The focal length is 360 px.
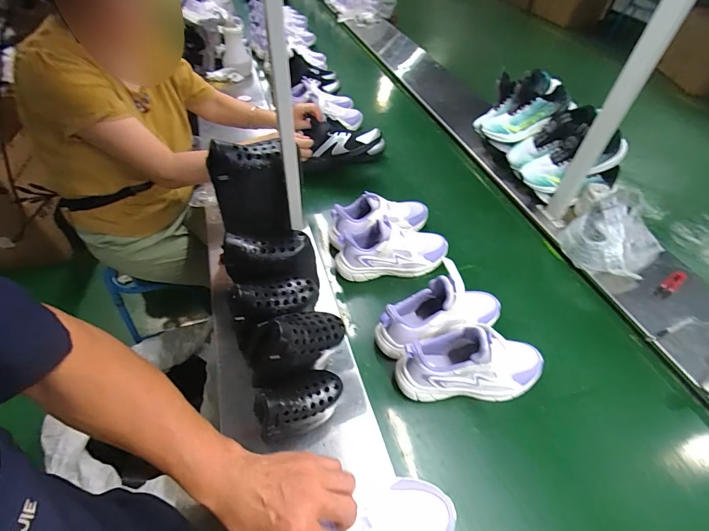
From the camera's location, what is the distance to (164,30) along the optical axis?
3.318 feet

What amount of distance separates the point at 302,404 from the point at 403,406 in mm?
203

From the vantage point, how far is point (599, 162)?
82.7cm

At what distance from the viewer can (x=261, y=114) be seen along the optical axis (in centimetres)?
101.4

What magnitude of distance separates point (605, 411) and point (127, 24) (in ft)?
4.91

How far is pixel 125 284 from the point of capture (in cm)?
114.9

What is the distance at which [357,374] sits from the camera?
634mm

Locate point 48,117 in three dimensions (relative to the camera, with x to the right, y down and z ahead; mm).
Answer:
(-622, -301, 736)

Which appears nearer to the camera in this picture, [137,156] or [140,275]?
[137,156]

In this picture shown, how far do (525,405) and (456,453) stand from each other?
0.504ft

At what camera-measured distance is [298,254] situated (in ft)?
2.04

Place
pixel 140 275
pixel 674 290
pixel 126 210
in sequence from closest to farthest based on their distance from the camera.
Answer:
pixel 674 290 → pixel 126 210 → pixel 140 275

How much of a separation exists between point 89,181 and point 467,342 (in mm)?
900

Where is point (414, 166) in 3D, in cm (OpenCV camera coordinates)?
(17.9, -29.5, 108.4)

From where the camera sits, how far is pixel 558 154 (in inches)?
33.60

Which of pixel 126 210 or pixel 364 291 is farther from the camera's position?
pixel 126 210

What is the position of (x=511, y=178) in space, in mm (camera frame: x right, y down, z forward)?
(453, -251, 1045)

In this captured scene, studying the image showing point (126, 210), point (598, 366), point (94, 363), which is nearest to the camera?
point (94, 363)

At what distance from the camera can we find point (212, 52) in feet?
4.87

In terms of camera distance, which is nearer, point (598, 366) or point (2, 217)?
point (598, 366)

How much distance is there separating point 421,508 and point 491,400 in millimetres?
238

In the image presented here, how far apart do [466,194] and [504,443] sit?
27.18 inches

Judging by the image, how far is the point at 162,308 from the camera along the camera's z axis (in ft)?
4.82
